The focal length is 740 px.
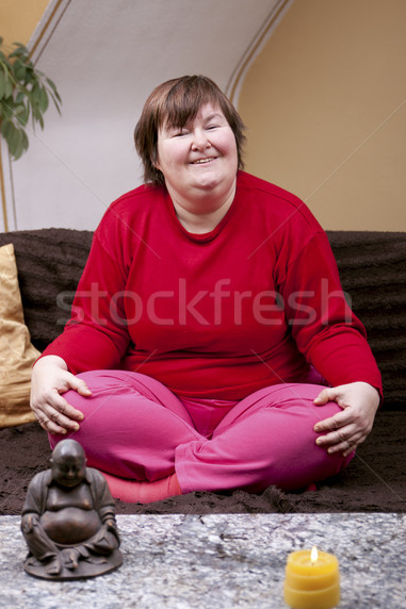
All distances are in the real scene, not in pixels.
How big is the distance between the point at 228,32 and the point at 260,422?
7.28 feet

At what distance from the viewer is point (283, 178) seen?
3.24 m

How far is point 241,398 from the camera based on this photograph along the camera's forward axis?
146 centimetres

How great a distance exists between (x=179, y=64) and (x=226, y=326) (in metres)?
1.95

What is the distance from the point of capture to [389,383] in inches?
71.4

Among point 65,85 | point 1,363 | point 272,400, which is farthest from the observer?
point 65,85

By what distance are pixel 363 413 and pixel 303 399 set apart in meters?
0.11

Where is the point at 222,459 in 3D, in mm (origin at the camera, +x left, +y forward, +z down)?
(-33, 1267, 266)

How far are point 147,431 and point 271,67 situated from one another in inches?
91.8

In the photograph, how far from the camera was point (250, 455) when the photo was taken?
1.26m

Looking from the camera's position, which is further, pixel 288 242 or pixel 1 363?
pixel 1 363

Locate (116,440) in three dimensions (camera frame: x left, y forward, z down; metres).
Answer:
(0.15, 1.32, 0.24)

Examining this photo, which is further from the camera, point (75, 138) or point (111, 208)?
point (75, 138)

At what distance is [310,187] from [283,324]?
183 centimetres

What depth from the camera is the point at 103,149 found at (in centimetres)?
308

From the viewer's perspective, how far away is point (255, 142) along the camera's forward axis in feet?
10.9

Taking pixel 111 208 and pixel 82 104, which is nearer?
pixel 111 208

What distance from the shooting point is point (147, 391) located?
4.61ft

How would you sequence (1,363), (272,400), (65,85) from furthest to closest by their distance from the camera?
(65,85)
(1,363)
(272,400)

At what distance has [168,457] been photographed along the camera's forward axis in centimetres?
132

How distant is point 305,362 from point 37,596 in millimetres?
852

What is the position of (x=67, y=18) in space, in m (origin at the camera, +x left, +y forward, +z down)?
(0.48, 2.61, -1.01)

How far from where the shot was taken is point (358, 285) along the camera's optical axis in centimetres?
183
